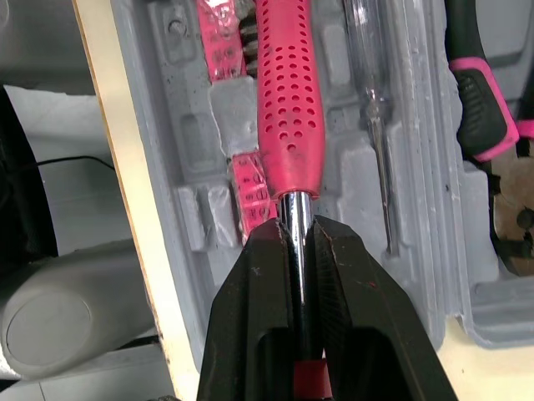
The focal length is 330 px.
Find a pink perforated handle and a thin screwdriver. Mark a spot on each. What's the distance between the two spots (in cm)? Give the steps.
Pink perforated handle: at (289, 108), depth ≈ 10.2 cm
Thin screwdriver: at (362, 12), depth ≈ 13.6 cm
Gap in the image plane ≈ 6.0 cm
Depth gap = 13.6 - 10.2 = 3.4 cm
Total distance = √(gap in the image plane² + depth gap²) = √(6.0² + 3.4²) = 6.9 cm
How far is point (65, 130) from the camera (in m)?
0.753
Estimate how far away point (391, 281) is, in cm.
6.7
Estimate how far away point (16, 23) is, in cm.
23.2
